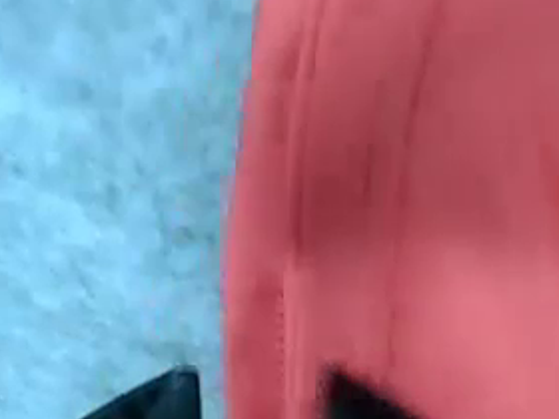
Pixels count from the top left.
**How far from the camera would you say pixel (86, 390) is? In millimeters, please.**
Estimated at 174 mm.

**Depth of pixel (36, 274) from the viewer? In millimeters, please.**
I'd say 158 mm.

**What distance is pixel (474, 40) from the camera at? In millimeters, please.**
Pixel (474, 40) sits about 132 mm away.

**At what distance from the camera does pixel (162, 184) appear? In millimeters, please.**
Estimated at 150 mm.

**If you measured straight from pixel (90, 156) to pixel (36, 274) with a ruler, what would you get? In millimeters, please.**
The distance is about 26 mm.

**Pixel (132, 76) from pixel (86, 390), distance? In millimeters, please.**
67 mm

